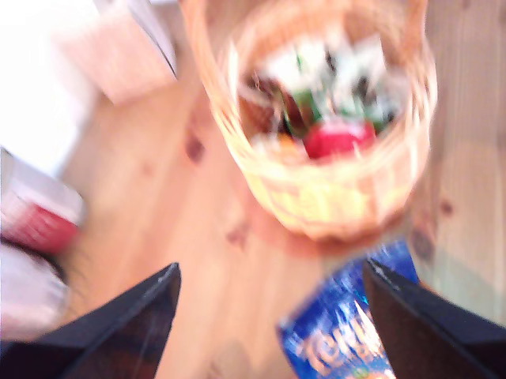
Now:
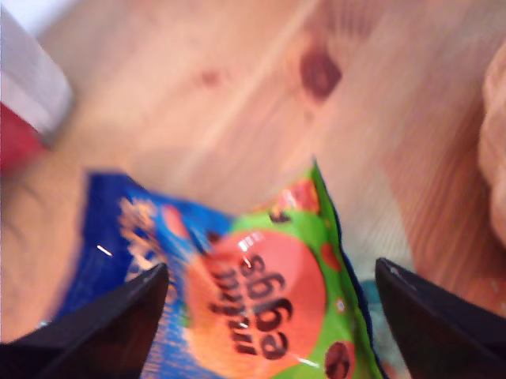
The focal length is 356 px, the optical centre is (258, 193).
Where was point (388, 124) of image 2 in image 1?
[228, 164]
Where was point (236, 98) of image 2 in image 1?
[162, 175]
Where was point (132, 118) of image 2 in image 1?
[118, 200]
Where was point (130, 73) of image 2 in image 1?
[112, 180]
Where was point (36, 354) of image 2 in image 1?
on the gripper
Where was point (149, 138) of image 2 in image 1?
[128, 206]
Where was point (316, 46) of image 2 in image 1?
[192, 139]
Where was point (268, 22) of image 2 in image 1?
[169, 135]
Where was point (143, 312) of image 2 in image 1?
on the gripper
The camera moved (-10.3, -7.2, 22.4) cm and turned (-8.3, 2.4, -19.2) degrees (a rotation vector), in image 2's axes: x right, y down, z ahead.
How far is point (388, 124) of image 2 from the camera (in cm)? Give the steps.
Match in image 1: (228, 164)
Lens distortion: small
With the camera's turn undone = (228, 164) rotated by (8.3, -2.4, 19.2) degrees = (233, 101)
Disparity in x = 233 − 388 = -155 px
Pixels from centre = 233 − 258 = -25 px
Depth = (focal length × move right − pixels from centre × move ahead) ÷ disparity = (356 × (-10.3) − (-25) × 22.4) ÷ (-155) = (-3666.8 − (-560)) ÷ (-155) = -3106.8 ÷ (-155) = 20.0 cm
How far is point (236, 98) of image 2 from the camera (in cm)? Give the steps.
Match in image 1: (162, 175)
Lens distortion: small
With the camera's turn undone = (162, 175) rotated by (8.3, -2.4, 19.2) degrees = (164, 88)
Disparity in x = 164 − 236 = -72 px
Pixels from centre = 164 − 258 = -94 px
Depth = (focal length × move right − pixels from centre × move ahead) ÷ disparity = (356 × (-10.3) − (-94) × 22.4) ÷ (-72) = (-3666.8 − (-2105.6)) ÷ (-72) = -1561.2 ÷ (-72) = 21.7 cm
